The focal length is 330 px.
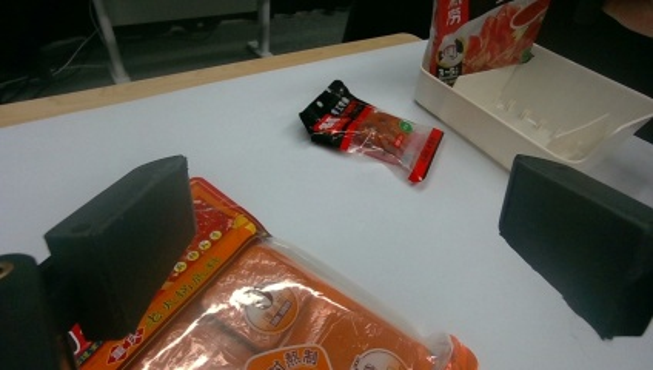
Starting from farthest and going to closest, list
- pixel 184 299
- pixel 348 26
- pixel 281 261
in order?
1. pixel 348 26
2. pixel 281 261
3. pixel 184 299

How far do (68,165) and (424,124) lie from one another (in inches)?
15.23

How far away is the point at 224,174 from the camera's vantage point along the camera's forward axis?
1.034 ft

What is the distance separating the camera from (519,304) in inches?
10.31

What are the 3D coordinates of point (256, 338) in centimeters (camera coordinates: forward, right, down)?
(19.7, -4.1, 9.2)

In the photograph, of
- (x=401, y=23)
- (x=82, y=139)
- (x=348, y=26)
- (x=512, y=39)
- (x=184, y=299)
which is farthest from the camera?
(x=348, y=26)

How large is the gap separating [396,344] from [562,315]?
0.15 m

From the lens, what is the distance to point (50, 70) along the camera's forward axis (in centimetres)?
151.9

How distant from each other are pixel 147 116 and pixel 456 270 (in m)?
0.35

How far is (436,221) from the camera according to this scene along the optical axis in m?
0.31

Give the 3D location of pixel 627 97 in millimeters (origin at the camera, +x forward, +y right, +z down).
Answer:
(369, 338, -96)

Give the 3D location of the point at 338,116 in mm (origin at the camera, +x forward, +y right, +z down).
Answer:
(397, 16, -81)

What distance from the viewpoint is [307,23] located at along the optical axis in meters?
2.37

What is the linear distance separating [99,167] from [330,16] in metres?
2.62

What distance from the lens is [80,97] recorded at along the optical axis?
38.7cm

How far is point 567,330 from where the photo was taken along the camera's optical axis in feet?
0.83

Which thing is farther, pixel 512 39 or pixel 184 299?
pixel 512 39

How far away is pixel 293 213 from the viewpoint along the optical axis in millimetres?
294

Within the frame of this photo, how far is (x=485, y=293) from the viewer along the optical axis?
264 millimetres

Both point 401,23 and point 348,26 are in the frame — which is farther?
point 348,26

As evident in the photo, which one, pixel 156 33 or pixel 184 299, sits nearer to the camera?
pixel 184 299

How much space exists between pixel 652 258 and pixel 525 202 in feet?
0.08

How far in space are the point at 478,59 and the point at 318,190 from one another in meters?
0.28
